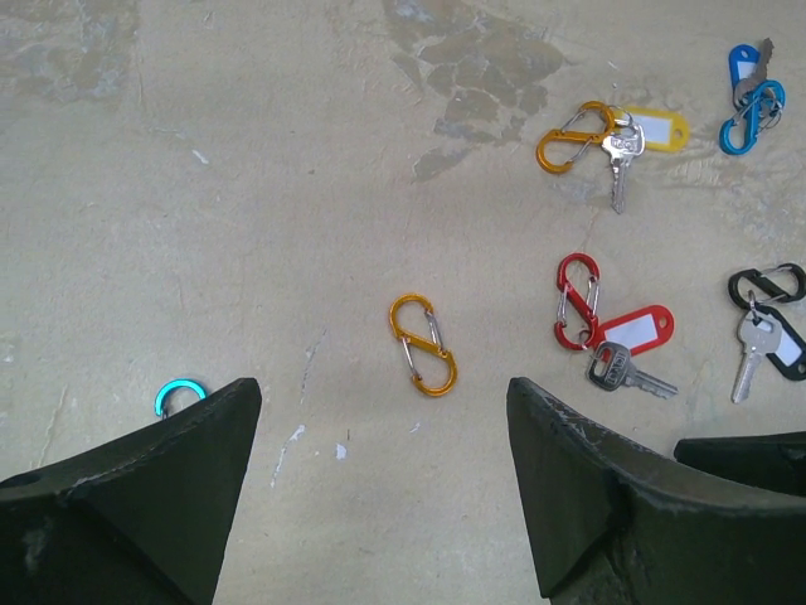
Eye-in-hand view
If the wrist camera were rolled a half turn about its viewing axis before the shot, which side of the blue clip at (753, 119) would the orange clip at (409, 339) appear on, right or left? Right
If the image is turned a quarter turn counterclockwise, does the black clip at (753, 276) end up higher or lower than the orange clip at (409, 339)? Higher
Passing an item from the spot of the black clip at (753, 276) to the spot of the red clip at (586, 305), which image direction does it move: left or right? Left
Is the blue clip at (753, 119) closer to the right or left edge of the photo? Right
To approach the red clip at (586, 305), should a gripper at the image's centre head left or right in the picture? Right
